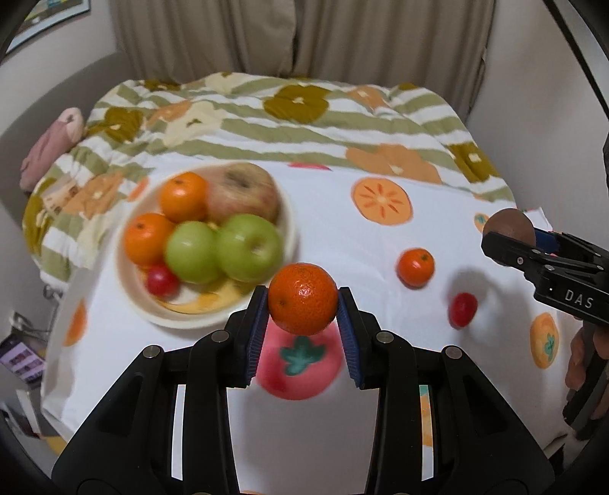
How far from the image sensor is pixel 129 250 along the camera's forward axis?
18.2 centimetres

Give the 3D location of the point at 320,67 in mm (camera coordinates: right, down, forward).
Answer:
(90, -867, 1009)

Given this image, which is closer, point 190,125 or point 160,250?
point 160,250

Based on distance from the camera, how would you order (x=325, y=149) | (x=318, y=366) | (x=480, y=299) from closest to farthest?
(x=318, y=366), (x=480, y=299), (x=325, y=149)

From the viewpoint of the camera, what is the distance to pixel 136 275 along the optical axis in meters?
0.196

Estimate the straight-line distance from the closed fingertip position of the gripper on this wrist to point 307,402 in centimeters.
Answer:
10.4

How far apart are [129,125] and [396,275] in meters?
1.081

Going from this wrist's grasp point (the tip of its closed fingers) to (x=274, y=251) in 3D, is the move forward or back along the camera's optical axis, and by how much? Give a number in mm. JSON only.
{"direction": "forward", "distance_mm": 41}

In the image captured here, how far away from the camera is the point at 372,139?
674 millimetres

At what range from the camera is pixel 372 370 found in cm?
6.7

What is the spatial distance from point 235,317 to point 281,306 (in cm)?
2.2

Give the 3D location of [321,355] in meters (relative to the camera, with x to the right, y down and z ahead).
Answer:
(0.015, 0.103, 0.178)

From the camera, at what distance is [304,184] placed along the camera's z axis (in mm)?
298

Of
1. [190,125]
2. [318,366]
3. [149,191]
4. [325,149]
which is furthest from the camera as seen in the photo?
[190,125]

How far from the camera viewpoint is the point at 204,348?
70mm

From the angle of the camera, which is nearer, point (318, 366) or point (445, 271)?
point (318, 366)

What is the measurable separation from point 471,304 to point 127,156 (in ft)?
3.251

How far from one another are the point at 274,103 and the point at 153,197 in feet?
2.354

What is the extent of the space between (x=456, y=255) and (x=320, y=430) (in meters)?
0.239

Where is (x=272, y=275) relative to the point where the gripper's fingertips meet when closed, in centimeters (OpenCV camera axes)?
(-2.3, -0.3, 4.6)

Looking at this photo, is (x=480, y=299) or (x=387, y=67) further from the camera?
(x=387, y=67)

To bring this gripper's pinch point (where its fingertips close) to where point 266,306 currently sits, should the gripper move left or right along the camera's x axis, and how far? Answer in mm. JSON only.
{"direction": "left", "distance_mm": 18}

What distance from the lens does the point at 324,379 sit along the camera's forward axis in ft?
0.542

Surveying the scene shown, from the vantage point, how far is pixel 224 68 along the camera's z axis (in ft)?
3.245

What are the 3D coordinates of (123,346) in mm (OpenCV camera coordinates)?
(-179, 113, 162)

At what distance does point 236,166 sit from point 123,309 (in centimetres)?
19.5

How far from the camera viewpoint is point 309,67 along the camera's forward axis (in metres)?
1.010
